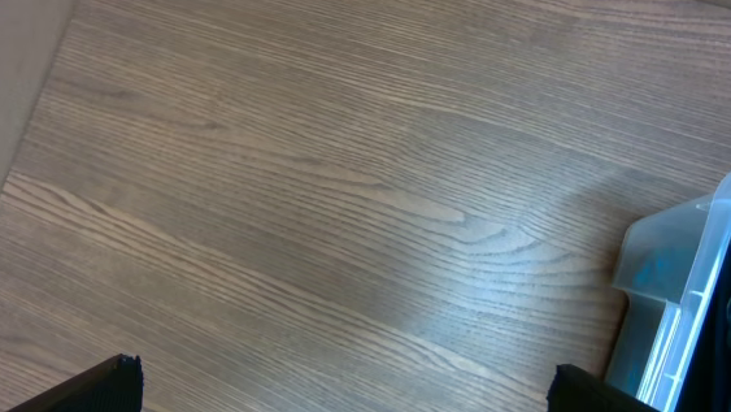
Query: How far forward along the tool axis does the container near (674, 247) sit relative to the gripper's fingertips?
Result: 18.2 centimeters.
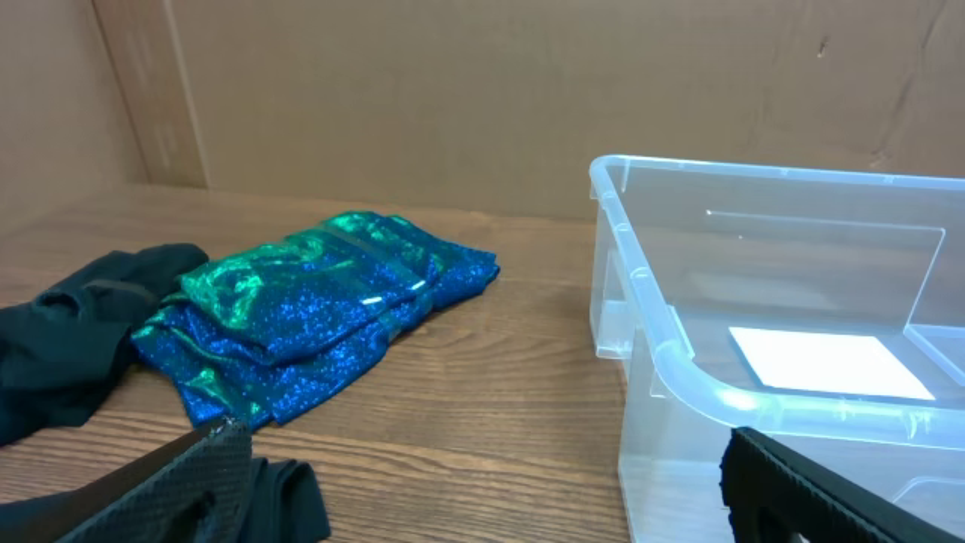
Query: How far forward along the tool axis does the container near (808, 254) sit relative to the gripper's fingertips?
Result: 29.7 centimeters.
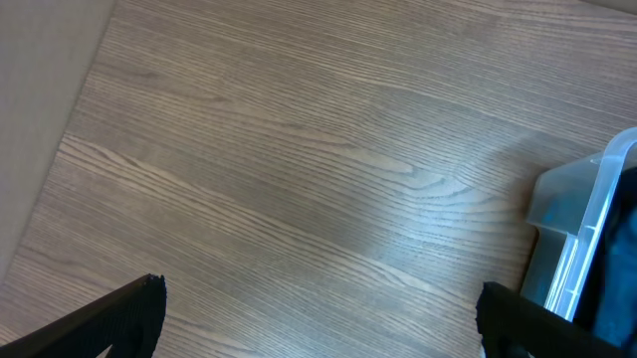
Query: How far forward along the tool axis does the container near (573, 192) sit relative to the gripper's fingertips?
Result: 18.2 centimeters.
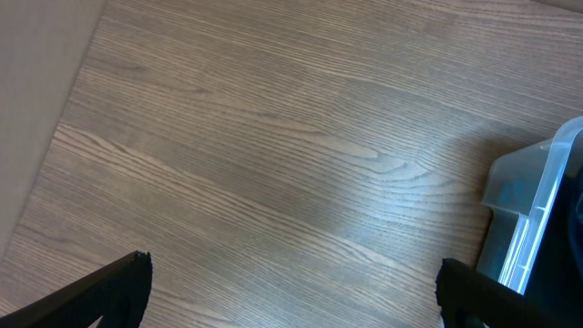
Query: How far forward along the tool axis does the container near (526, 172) sit relative to the gripper's fingertips?
Result: 18.2 centimeters.
